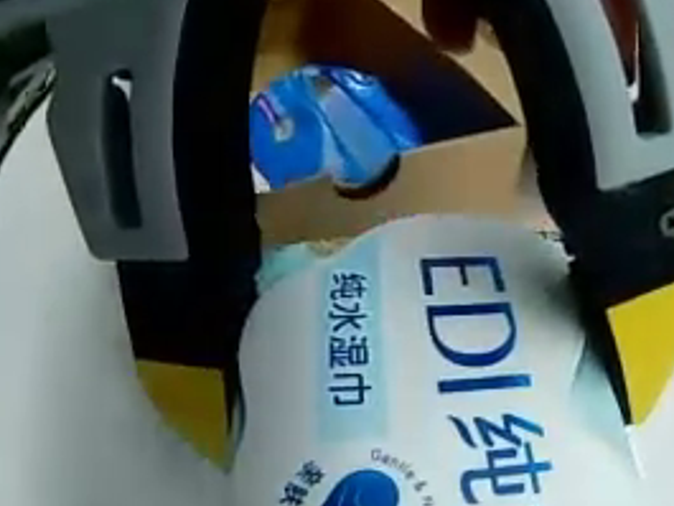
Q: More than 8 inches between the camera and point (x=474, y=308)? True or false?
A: false
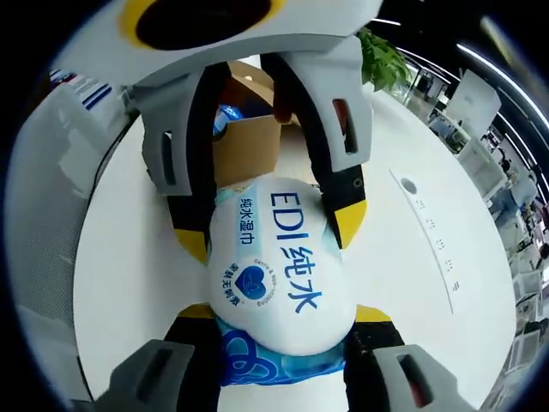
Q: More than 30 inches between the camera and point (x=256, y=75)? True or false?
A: false
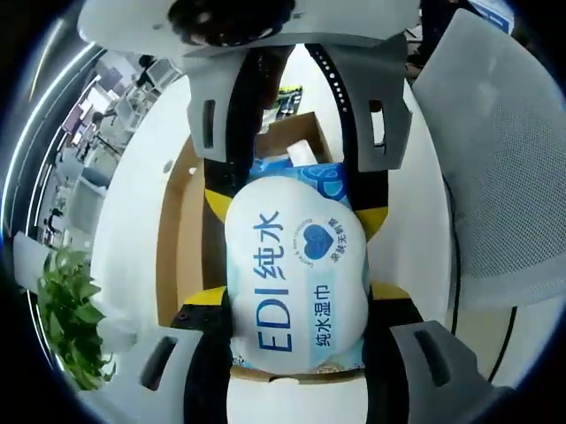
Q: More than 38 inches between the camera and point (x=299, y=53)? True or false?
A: false
